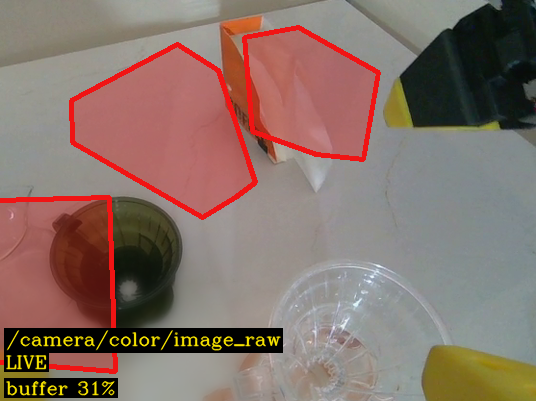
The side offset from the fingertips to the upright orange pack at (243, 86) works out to 0.5 in to the right.
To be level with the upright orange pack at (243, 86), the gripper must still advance 16.4 in.
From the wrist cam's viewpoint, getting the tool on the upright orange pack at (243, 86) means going up.
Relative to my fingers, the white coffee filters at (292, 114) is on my right.
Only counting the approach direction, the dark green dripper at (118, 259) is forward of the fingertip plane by 9.8 in.
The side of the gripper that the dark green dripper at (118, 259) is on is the left.
